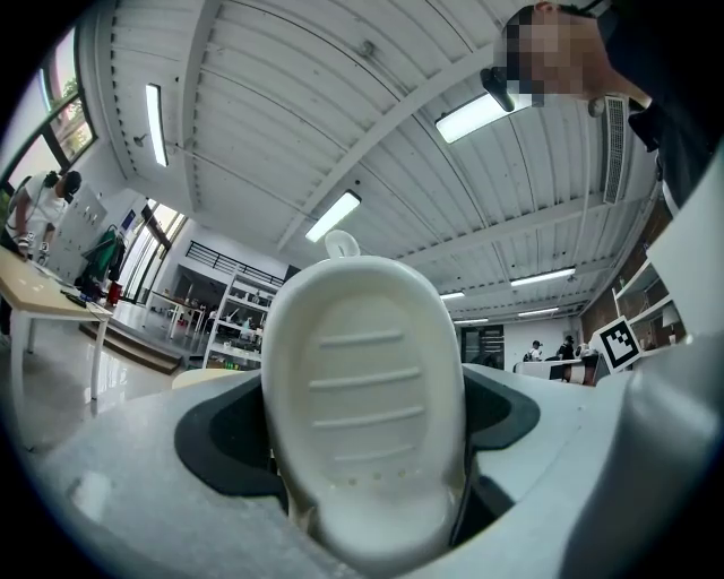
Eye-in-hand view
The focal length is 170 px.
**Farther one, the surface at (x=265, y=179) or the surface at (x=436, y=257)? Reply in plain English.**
Checking the surface at (x=265, y=179) against the surface at (x=436, y=257), the farther from the camera turns out to be the surface at (x=436, y=257).

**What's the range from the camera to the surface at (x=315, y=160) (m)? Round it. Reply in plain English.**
Looking through the camera, the surface at (x=315, y=160) is about 1.6 m away.

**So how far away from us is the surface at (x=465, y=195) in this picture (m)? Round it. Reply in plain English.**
From where the picture was taken, the surface at (x=465, y=195) is about 1.7 m away.

